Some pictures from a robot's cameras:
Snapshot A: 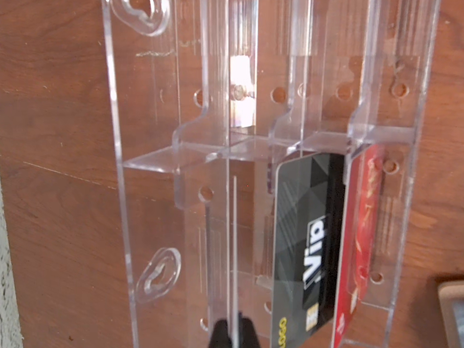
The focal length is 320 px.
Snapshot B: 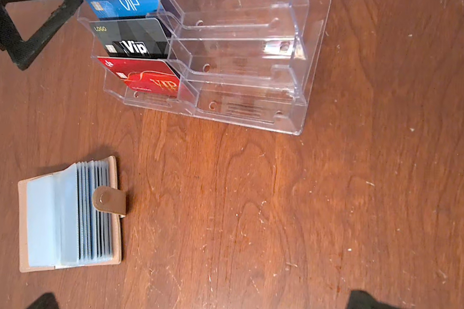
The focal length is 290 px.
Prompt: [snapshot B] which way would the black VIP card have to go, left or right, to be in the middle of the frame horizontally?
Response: Right.

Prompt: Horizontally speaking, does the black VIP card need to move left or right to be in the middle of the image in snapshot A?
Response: Left.

